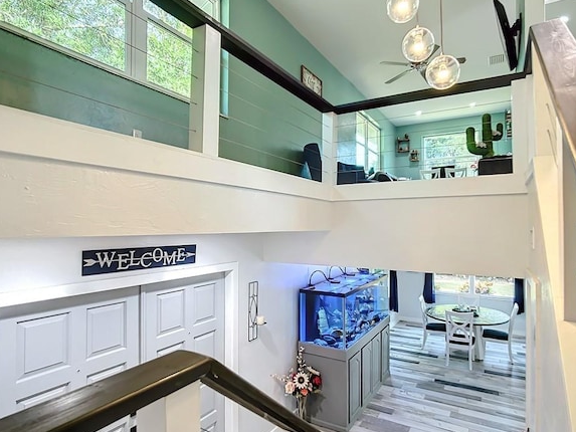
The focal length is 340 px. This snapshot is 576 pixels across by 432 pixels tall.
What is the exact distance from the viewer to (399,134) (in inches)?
356

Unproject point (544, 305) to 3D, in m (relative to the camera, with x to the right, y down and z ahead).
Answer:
(1.02, 0.36, 1.31)

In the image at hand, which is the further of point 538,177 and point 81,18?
point 81,18

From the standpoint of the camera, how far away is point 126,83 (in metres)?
2.58

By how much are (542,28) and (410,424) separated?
15.6ft

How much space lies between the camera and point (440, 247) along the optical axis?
2.62m

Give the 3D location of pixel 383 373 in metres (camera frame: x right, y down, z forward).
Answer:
(1.59, 2.61, 5.58)

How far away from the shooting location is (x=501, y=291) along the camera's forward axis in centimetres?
763

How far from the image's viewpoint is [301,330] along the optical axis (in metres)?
4.60

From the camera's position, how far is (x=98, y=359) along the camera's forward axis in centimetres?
254

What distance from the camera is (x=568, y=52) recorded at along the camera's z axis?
893mm

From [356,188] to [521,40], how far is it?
7.20ft

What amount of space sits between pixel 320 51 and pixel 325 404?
522 centimetres

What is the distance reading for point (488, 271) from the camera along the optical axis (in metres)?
2.46

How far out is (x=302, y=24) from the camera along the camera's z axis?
4.75 metres

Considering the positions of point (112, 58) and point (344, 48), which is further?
point (344, 48)

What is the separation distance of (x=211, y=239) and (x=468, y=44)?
16.5 ft

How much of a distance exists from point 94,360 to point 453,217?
2.89 m

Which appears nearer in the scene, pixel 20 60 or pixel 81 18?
pixel 20 60

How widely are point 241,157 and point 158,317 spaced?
1802 millimetres

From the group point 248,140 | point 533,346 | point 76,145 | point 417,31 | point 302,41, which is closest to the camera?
point 76,145

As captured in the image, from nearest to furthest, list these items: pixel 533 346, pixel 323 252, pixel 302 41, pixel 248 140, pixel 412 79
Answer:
pixel 533 346 → pixel 323 252 → pixel 248 140 → pixel 302 41 → pixel 412 79

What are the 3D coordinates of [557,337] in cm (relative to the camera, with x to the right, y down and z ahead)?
(77, 35, 94)
